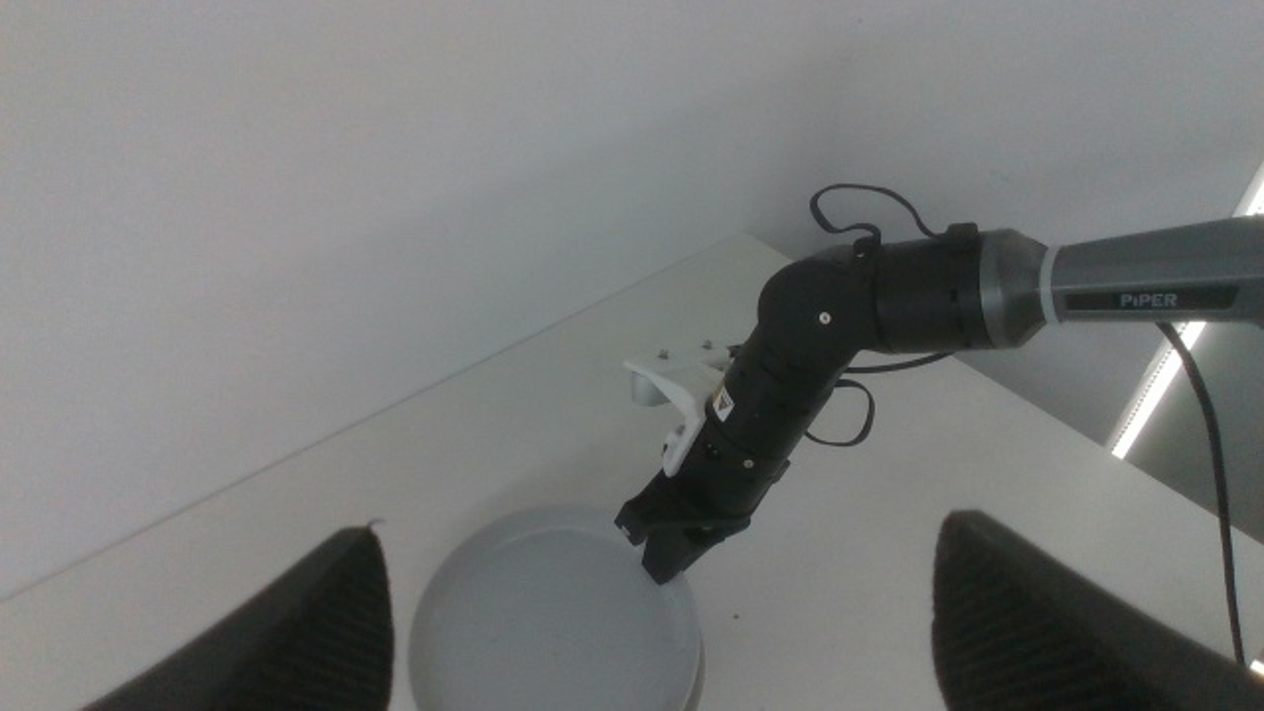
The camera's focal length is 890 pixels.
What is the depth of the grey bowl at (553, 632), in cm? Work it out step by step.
Real size ≈ 19.3 cm
Edges: (417, 608), (694, 608)
Size in pixels = 694 - 417 = 277 px
Distance from the camera = focal length * real size / size in pixels = 890 * 19.3 / 277 = 62.0 cm
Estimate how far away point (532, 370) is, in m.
0.819
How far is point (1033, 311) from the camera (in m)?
0.396
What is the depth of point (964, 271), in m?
0.405
